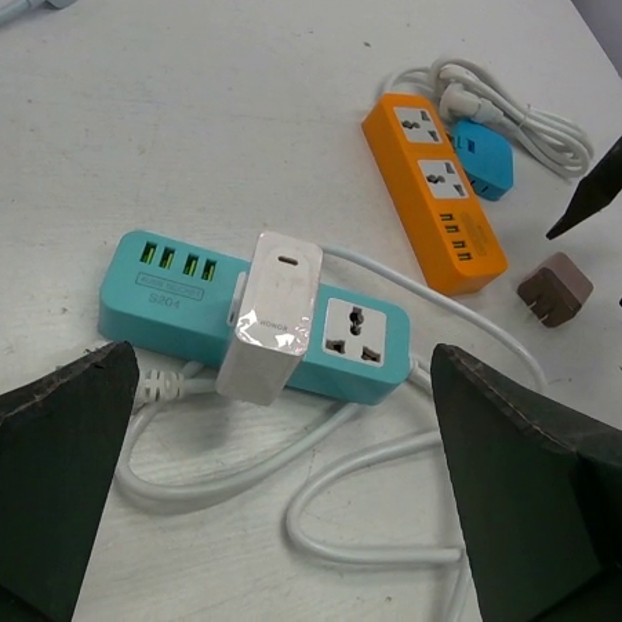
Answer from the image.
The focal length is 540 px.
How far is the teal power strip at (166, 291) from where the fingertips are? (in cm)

about 12.9 cm

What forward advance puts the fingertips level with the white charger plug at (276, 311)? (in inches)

about 1.8 in

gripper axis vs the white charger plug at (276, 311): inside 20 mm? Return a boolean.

false

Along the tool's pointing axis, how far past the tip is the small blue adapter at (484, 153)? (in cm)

about 29.6 cm

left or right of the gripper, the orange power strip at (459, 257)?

right

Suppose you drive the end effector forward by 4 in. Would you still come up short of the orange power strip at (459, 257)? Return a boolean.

true

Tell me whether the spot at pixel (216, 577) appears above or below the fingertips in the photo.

below

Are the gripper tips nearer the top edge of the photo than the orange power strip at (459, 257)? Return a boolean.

false

